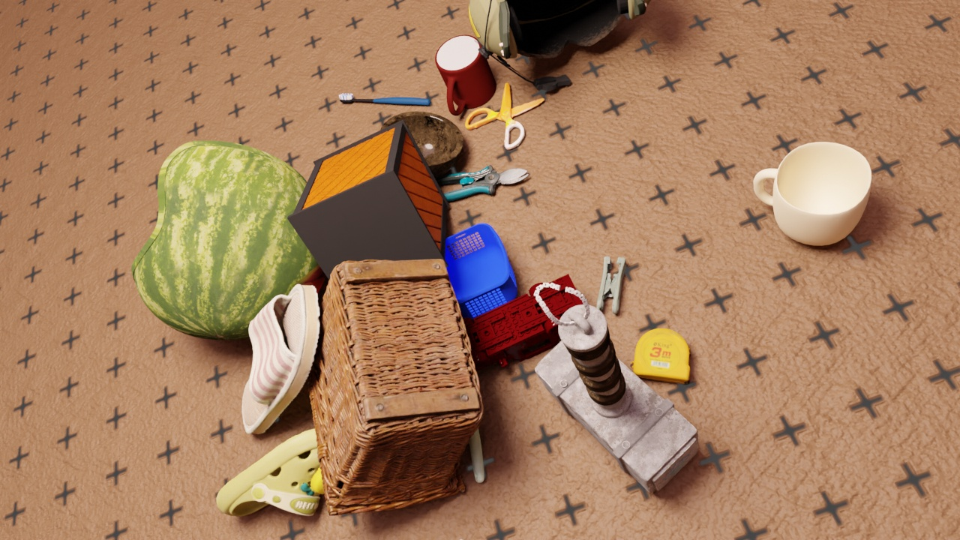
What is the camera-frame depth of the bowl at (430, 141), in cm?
101.2
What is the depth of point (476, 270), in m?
0.86
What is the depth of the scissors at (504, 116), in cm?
103.3
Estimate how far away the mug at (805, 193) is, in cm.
79.1
